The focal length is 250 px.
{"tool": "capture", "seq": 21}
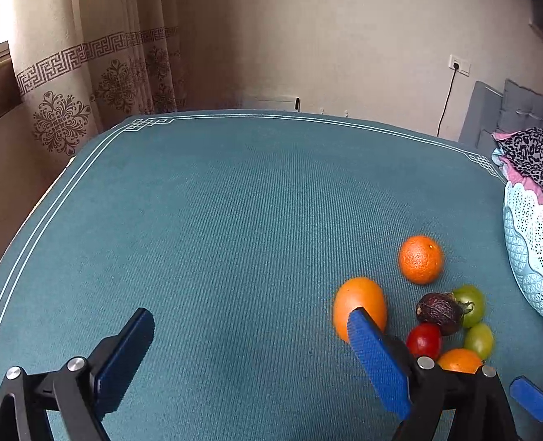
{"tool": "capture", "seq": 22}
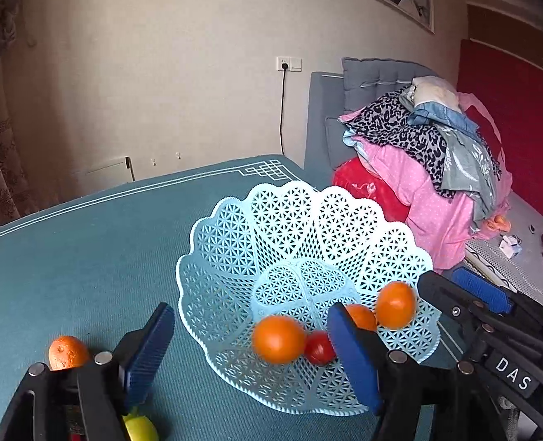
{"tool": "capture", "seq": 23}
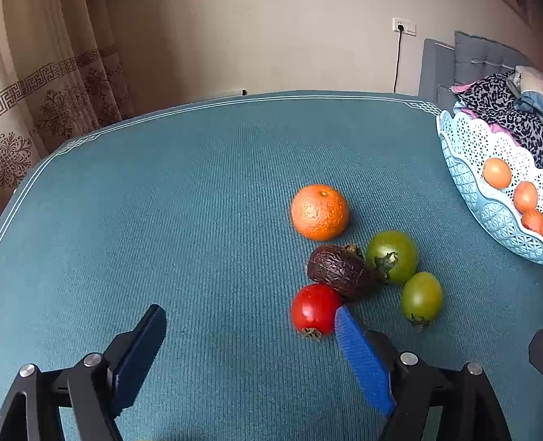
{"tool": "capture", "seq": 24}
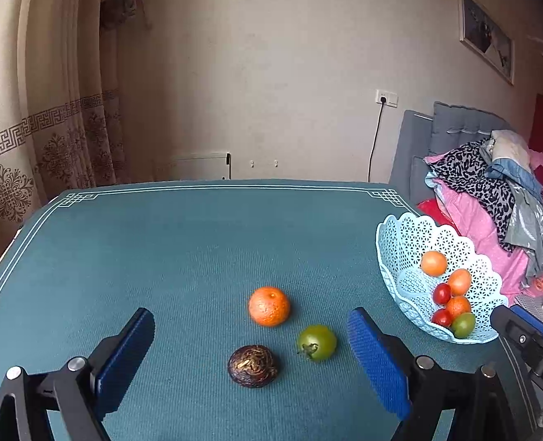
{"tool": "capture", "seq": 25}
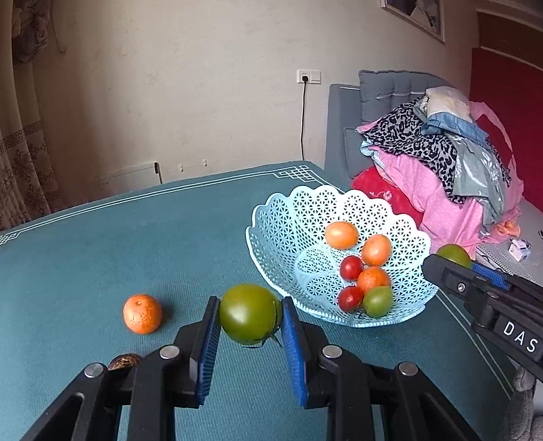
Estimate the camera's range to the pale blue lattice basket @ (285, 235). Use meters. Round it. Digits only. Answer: 0.32
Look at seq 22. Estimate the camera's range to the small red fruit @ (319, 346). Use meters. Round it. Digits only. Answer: 0.17
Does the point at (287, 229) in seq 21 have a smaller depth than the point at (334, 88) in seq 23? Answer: yes
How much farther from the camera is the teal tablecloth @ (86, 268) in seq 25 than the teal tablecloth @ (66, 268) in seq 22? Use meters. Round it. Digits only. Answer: 0.04
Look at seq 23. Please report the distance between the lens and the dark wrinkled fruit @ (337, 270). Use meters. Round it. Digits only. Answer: 0.12
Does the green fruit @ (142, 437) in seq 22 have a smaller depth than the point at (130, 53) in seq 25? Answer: yes
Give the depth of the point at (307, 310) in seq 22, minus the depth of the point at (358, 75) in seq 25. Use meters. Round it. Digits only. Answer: -1.32
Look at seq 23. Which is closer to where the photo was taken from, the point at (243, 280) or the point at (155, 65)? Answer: point at (243, 280)
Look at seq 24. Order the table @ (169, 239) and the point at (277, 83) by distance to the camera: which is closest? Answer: table @ (169, 239)
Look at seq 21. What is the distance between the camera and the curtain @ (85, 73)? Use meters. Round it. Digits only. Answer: 0.37
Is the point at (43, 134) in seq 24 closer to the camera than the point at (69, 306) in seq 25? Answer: no
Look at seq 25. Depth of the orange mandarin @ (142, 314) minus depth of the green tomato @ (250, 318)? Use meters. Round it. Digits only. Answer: 0.10
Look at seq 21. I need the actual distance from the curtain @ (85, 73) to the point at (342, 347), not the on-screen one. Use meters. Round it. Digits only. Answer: 0.65
